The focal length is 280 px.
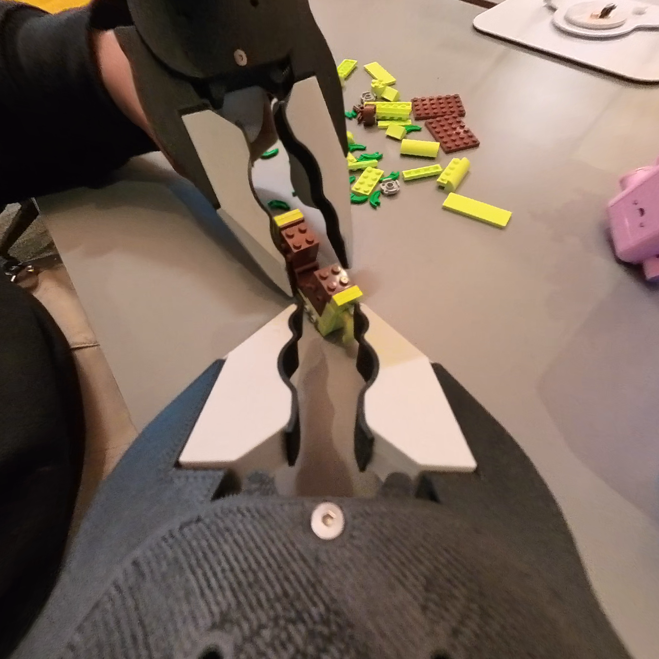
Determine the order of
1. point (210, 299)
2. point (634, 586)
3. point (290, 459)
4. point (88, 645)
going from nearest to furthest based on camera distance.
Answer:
point (88, 645) < point (290, 459) < point (634, 586) < point (210, 299)

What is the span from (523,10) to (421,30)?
0.129 metres

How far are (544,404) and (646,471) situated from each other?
0.163ft

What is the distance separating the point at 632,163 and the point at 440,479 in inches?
12.82

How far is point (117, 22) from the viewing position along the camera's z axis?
0.581ft

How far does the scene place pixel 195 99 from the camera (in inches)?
5.03

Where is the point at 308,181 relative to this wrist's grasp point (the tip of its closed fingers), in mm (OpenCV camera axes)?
(-14, -82, 28)

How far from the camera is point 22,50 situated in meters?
0.179

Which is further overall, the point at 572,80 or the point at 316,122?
the point at 572,80

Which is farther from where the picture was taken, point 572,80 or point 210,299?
point 572,80

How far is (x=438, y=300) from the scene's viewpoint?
0.185m

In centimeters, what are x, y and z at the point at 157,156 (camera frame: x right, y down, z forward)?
(-17.1, -17.2, 27.5)

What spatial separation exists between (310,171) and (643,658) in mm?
267

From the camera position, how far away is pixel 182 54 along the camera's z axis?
0.390ft

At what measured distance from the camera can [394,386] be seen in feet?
0.274

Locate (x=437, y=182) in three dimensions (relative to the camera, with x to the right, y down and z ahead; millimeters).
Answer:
(88, -121, 227)

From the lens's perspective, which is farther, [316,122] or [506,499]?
[316,122]

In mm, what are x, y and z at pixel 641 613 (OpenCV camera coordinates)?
(129, 117, 114)

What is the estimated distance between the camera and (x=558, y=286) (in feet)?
0.600

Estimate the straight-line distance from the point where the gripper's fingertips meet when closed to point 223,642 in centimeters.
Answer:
12.9

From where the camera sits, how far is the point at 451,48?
0.329 metres

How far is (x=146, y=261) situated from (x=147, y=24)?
0.144 meters

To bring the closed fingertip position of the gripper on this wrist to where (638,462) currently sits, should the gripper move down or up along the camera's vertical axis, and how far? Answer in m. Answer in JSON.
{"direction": "down", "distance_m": 0.080}

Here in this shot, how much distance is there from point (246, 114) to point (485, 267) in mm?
179

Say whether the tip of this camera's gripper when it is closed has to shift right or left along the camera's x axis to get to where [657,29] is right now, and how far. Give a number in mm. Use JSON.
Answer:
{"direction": "right", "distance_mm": 362}

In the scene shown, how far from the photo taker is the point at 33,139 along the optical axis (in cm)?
21.2

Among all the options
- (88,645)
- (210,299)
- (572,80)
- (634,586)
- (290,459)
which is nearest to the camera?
(88,645)
